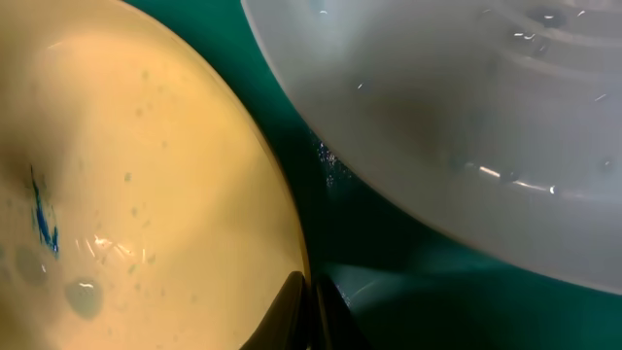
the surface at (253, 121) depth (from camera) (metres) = 0.105
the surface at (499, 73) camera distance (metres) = 0.079
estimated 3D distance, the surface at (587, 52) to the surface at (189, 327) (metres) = 0.152
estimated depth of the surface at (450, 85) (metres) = 0.083
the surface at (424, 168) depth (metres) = 0.091
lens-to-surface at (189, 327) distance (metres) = 0.124
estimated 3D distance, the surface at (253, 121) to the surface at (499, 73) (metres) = 0.072
